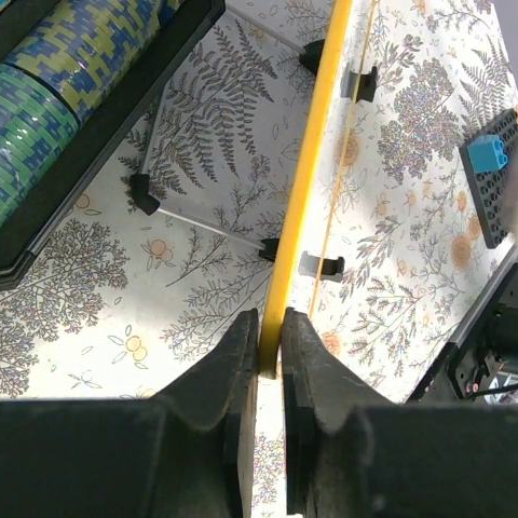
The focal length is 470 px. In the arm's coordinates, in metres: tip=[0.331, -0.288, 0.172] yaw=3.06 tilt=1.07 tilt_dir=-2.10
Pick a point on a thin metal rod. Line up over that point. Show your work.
Thin metal rod: pixel (271, 32)
Spot straight below the gripper: (108, 303)
Gap right in the picture ≈ 0.113 m
Gap up in the picture ≈ 0.199 m
Picture right, in the arm's axes = (cos(yaw), sin(yaw)) = (cos(3.06), sin(3.06)) = (-0.997, 0.082)
Picture up, in the arm's axes = (-sin(yaw), cos(yaw)) = (-0.082, -0.997)
Move = gap right * picture right + gap up * picture up = 0.113 * (-0.997, 0.082) + 0.199 * (-0.082, -0.997) = (-0.129, -0.189) m
Target = tip + move = (0.331, -0.288) + (-0.129, -0.189) = (0.202, -0.477) m
Distance to move = sqrt((-0.129)^2 + (-0.189)^2) = 0.229 m
Already lined up (within 0.02 m)? 0.229 >= 0.02, so no
